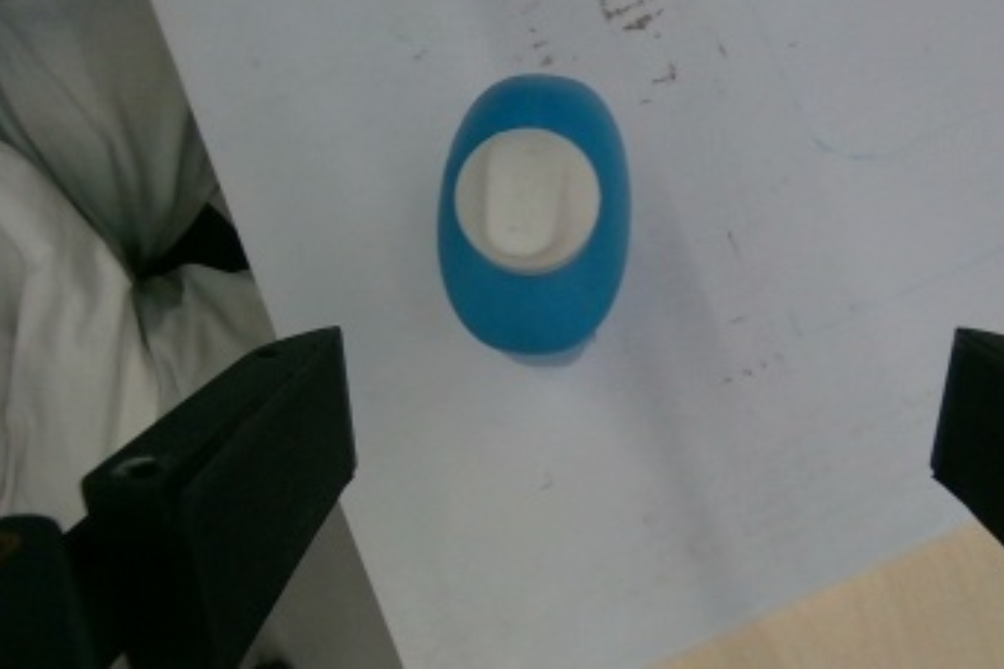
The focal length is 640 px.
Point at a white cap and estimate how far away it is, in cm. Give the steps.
Position in the image: (526, 189)
Edge pixels: (477, 148), (580, 251)
Apparent span = √((580 − 477)² + (251 − 148)²) = 146 px
True span ≈ 3.2 cm
Distance = focal length × true span ÷ apparent span = 640 × 3.2 ÷ 146 = 14.0 cm
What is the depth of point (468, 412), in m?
0.327
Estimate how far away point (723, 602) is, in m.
0.323
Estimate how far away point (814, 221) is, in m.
0.338
